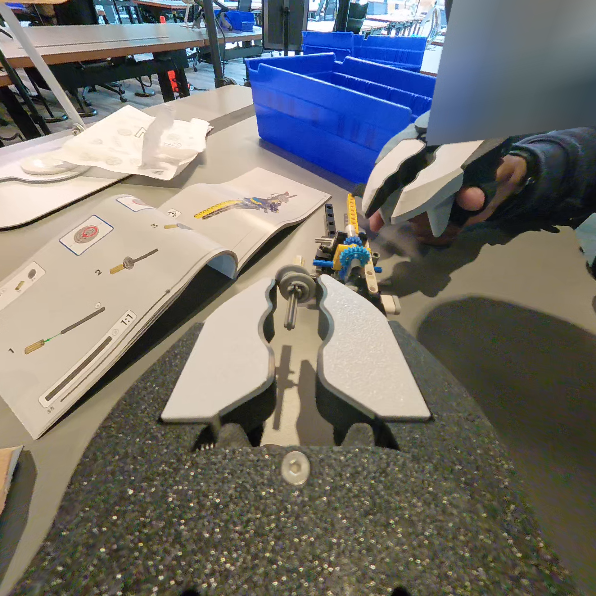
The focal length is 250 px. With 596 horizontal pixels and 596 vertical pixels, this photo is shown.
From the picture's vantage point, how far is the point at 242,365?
77 mm

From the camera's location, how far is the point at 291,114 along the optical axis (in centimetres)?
37.2

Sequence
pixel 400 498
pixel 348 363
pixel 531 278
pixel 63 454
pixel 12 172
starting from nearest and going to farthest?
1. pixel 400 498
2. pixel 348 363
3. pixel 63 454
4. pixel 531 278
5. pixel 12 172

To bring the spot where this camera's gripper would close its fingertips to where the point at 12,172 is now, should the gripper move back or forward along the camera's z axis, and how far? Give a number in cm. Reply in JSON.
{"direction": "forward", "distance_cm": 15.7}

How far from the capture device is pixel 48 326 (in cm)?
17.3

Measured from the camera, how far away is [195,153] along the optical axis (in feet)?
1.18

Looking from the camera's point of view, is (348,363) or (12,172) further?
(12,172)

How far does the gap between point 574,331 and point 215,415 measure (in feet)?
1.01

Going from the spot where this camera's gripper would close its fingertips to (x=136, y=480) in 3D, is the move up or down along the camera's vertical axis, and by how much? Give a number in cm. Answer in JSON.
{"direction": "down", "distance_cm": 4.7}

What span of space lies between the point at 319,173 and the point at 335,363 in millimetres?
367

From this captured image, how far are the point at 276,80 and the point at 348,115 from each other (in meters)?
0.13

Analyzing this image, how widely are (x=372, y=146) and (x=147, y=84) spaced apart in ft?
16.03

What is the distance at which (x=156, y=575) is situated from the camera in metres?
0.04

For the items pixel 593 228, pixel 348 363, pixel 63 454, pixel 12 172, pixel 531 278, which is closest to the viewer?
pixel 348 363

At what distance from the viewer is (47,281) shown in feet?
0.62

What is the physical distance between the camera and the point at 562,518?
0.449 feet

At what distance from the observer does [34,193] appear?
285mm

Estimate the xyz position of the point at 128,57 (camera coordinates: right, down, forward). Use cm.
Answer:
(-98.7, -139.8, 145.2)

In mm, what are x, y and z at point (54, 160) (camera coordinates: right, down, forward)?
(-309, -175, 318)

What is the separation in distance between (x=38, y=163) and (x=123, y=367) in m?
0.33

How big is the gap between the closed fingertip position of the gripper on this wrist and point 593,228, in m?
0.45

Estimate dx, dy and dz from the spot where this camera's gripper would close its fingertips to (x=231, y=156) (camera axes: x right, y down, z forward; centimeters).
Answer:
(-10.5, -21.3, 25.0)

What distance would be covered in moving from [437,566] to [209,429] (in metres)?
0.05

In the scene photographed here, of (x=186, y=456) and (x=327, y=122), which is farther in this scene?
(x=327, y=122)

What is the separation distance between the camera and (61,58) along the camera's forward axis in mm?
1131

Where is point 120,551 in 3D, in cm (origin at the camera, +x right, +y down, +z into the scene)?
(-2.8, 4.0, 4.0)

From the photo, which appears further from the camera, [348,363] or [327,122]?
[327,122]
